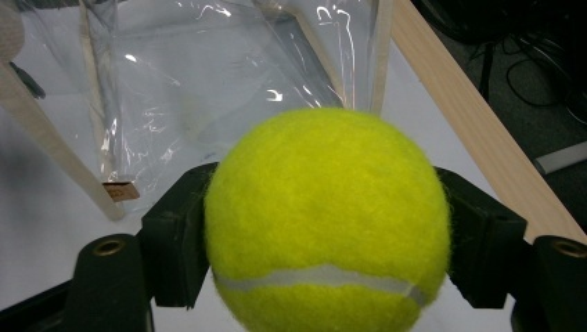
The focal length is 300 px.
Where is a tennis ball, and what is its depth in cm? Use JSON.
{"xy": [327, 206], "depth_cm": 6.2}
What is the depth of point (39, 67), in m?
0.294
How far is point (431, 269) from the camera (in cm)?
6.5
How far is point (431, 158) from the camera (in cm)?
32.5
